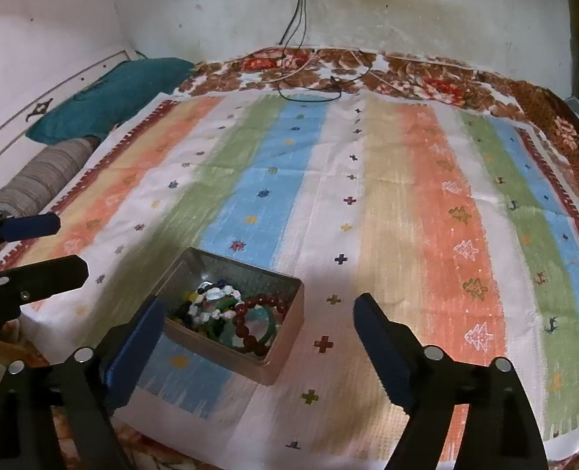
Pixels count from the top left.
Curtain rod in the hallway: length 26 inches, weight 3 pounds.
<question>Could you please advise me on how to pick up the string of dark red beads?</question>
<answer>Grip it gently and lift it slowly so that the string doesn't snag or break.</answer>
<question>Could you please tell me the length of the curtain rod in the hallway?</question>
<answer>26 inches</answer>
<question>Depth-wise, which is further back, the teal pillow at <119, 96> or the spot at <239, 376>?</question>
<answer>the teal pillow at <119, 96></answer>
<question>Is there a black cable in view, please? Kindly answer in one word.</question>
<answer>Yes</answer>
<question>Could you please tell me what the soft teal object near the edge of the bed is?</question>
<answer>It is a pillow.</answer>
